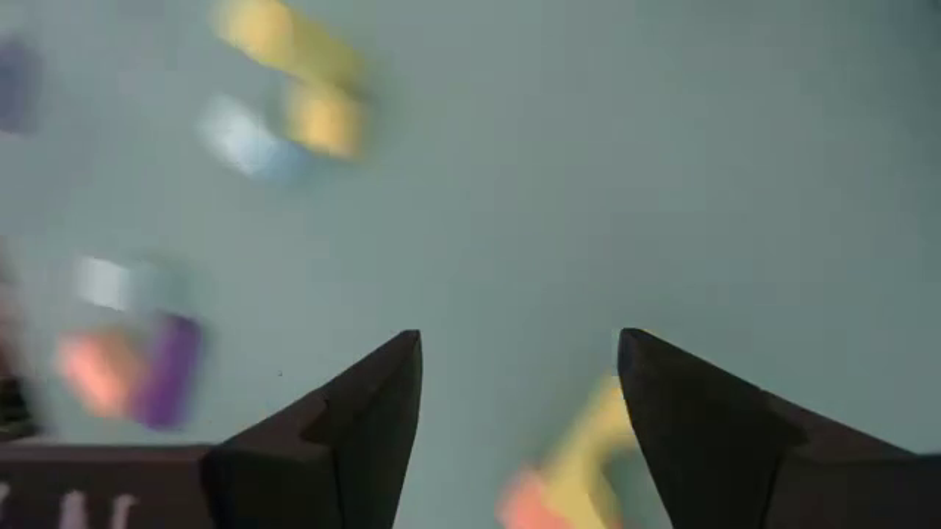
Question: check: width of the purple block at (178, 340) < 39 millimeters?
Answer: Yep.

